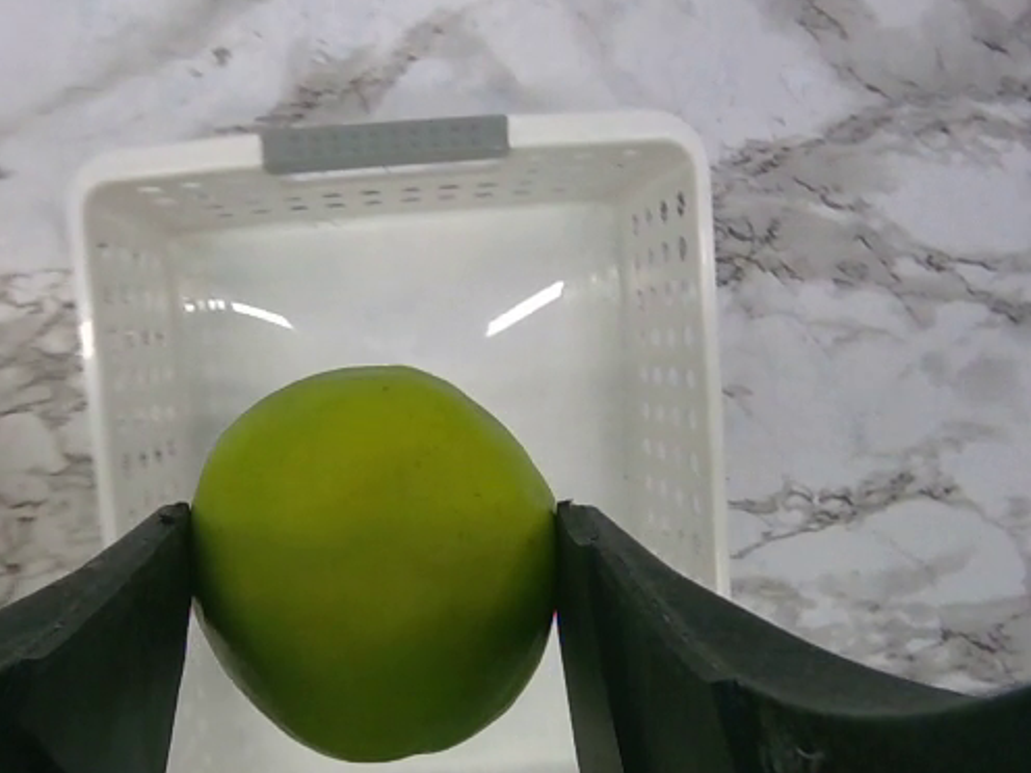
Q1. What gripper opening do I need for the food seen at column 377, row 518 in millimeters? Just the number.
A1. 58

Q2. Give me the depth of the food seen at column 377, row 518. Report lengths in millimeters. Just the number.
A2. 126

